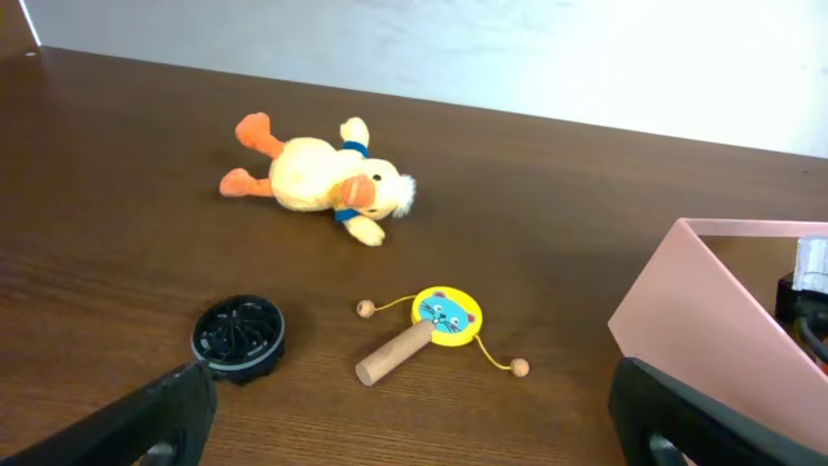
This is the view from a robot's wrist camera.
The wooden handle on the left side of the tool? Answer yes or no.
yes
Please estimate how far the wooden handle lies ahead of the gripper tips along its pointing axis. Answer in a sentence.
Counting only the direction the gripper points, the wooden handle is ahead of the jaw tips by 122 millimeters.
